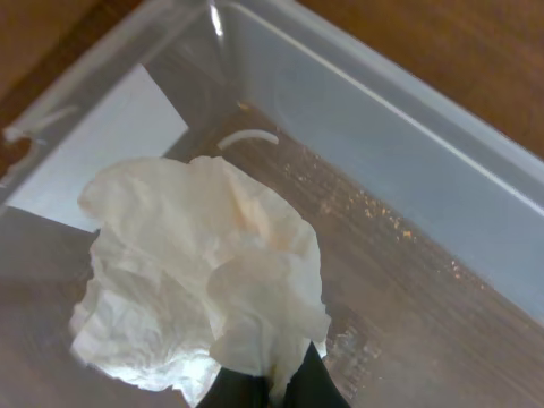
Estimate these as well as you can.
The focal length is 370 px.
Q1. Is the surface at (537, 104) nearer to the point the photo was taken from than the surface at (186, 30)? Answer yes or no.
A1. no

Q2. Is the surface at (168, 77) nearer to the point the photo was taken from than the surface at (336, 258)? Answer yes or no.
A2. yes

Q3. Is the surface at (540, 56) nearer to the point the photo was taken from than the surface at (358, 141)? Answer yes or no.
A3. no

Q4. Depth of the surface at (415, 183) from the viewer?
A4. 7.2 inches

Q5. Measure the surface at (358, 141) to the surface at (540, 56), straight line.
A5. 6.6 inches

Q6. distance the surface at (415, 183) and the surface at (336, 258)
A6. 2.6 inches

